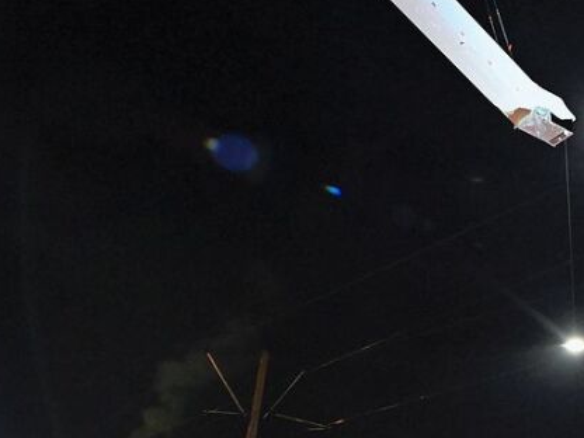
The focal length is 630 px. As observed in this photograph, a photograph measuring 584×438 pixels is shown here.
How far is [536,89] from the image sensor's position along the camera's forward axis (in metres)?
7.51

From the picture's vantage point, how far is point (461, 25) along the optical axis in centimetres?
785

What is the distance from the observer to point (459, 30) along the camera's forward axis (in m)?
7.80

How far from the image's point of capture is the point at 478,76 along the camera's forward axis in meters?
7.70
